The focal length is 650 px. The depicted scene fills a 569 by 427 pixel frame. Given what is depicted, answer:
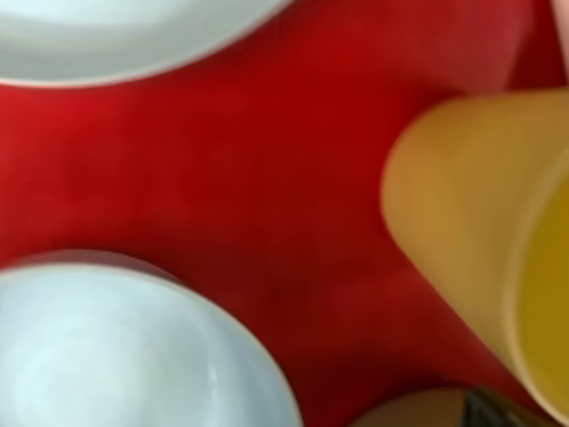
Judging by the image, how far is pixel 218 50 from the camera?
0.603ft

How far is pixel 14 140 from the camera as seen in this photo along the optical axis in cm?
17.5

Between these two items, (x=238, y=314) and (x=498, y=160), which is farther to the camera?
(x=238, y=314)

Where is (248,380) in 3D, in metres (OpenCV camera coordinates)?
(-0.011, 0.048, 0.188)

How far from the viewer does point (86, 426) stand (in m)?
0.202

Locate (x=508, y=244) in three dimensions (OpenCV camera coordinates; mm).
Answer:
(41, 6, 126)

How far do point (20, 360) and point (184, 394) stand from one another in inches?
2.06

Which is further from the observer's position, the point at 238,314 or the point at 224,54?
the point at 238,314

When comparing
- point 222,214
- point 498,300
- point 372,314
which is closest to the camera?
point 498,300

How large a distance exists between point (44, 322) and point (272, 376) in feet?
0.239

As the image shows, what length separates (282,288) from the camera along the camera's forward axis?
20.7 cm

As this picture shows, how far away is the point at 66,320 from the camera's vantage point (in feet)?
0.627

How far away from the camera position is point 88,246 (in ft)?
0.618

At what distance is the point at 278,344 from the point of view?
8.35 inches

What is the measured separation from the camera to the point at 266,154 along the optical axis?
0.195 metres

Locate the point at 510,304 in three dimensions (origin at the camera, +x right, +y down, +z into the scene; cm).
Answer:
(4.1, 1.7, 12.5)

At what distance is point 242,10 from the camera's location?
16.6 centimetres

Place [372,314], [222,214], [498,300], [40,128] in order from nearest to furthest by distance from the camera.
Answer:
[498,300]
[40,128]
[222,214]
[372,314]

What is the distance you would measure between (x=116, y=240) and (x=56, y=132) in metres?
0.036

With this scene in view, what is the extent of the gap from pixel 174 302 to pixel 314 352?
0.165 ft

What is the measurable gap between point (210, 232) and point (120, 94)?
0.049m

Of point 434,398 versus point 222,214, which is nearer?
point 222,214
